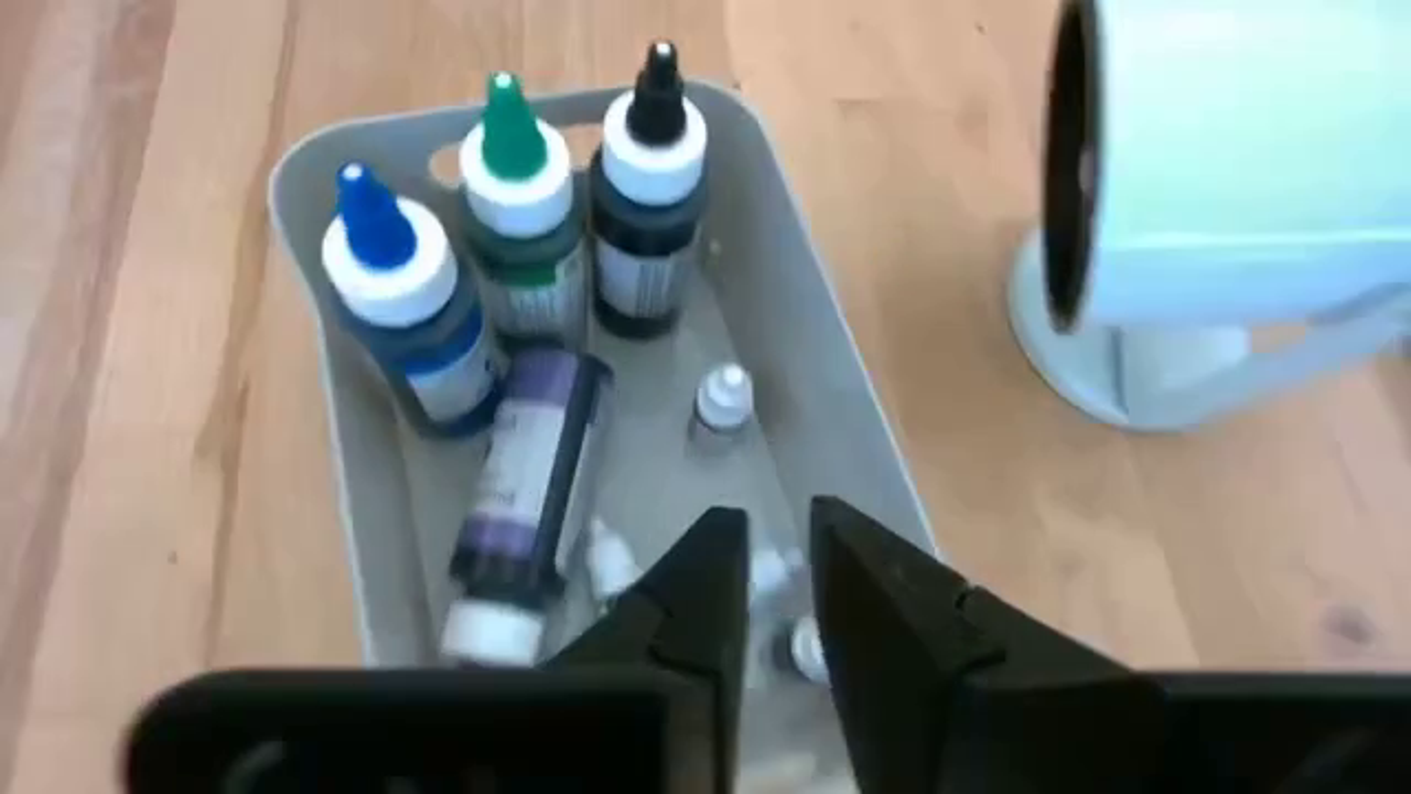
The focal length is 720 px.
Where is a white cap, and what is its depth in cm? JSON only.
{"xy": [492, 636], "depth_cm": 20.4}
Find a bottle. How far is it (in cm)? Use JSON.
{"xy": [649, 162], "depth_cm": 18.3}
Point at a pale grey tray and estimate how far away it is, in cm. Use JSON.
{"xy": [761, 318], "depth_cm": 24.4}
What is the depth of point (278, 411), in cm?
24.4
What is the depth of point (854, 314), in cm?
29.0
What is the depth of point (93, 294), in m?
0.249
